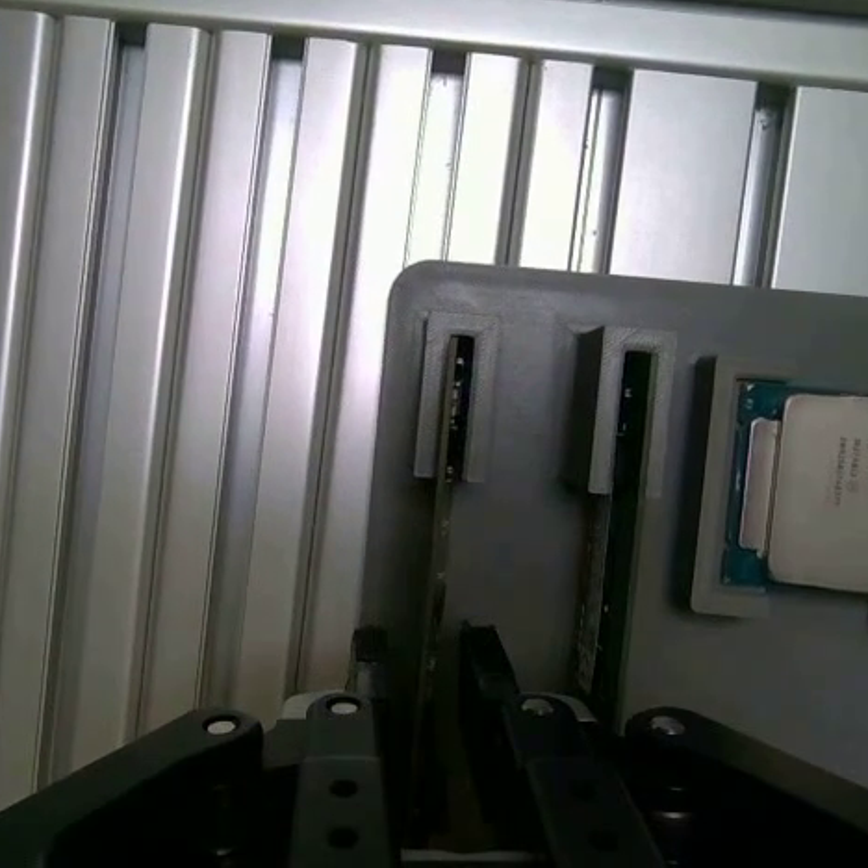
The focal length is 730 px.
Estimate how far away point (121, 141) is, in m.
0.185
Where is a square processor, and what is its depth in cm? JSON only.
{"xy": [844, 505], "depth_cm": 15.6}
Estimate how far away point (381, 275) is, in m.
0.181
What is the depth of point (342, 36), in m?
0.180
